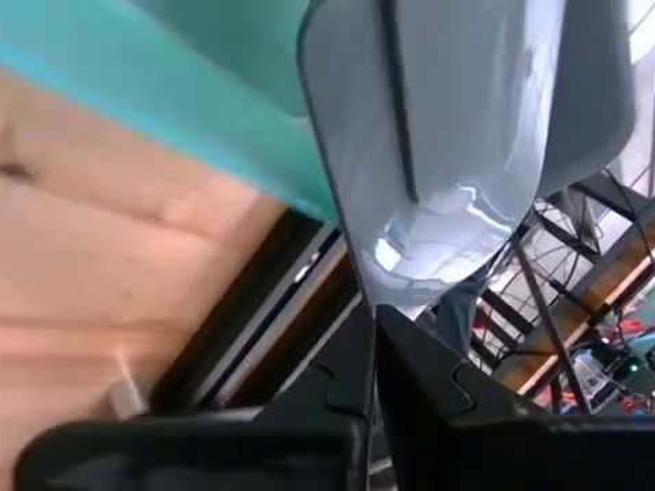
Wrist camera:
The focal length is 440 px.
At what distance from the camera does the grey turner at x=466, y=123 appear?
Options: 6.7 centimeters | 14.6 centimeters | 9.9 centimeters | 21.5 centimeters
9.9 centimeters

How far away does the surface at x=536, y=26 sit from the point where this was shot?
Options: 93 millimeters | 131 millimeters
93 millimeters

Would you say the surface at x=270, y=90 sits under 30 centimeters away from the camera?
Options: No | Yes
Yes

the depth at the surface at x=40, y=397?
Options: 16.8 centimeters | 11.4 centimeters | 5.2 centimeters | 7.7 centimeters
16.8 centimeters

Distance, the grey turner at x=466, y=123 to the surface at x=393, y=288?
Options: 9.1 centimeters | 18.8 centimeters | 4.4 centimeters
4.4 centimeters

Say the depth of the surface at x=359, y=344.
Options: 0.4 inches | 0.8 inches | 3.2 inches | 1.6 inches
3.2 inches

